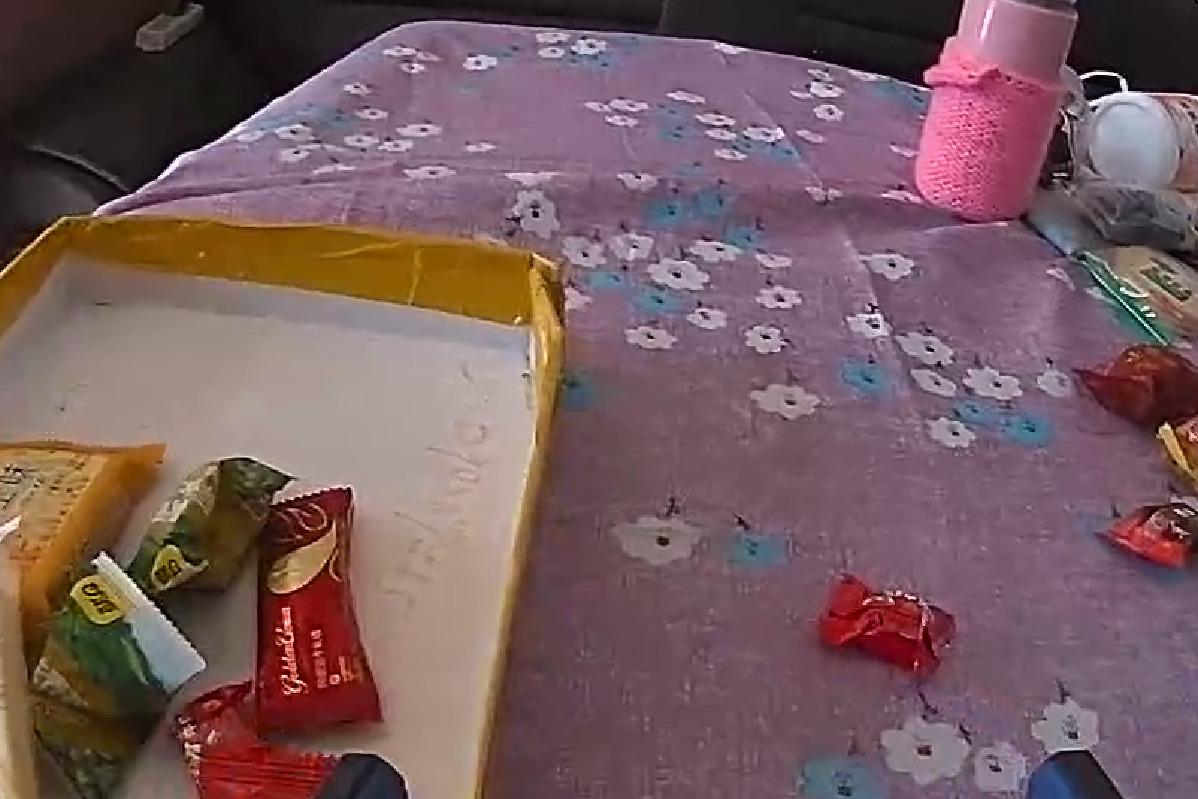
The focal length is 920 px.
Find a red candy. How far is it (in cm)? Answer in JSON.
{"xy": [885, 620], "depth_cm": 27.5}
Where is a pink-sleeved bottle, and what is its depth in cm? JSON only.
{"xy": [997, 97], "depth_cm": 47.7}
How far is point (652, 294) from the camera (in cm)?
41.0
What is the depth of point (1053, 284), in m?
0.474
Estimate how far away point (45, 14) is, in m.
0.979
